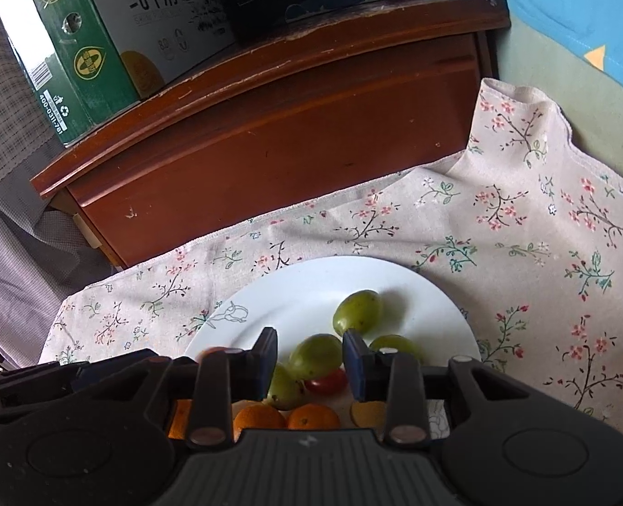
distant one of the green oval fruit near [315, 356], the point at [449, 105] - The point at [449, 105]
the small red tomato near [326, 382] z distance from camera - 18.0 cm
direct distance the small red tomato near [326, 382]–the point at [449, 105] - 25.3 cm
lens-to-point at [491, 71] distance - 24.6 cm
the point at [134, 279] distance to camera - 35.5 cm
distance camera to the point at [74, 75] - 21.1 cm
